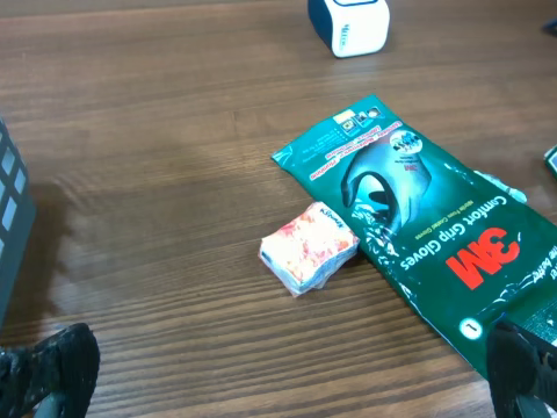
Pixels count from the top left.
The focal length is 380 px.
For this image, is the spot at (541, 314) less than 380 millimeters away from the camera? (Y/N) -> Y
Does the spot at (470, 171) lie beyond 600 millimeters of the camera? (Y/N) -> N
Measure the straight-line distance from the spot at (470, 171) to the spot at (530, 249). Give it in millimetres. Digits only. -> 92
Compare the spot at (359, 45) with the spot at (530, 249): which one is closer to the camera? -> spot at (530, 249)
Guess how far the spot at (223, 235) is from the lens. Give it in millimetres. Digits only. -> 347
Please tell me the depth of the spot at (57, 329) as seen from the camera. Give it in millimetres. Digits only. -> 291
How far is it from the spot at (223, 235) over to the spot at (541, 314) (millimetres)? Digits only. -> 271
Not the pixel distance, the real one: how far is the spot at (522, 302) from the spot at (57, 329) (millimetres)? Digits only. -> 365
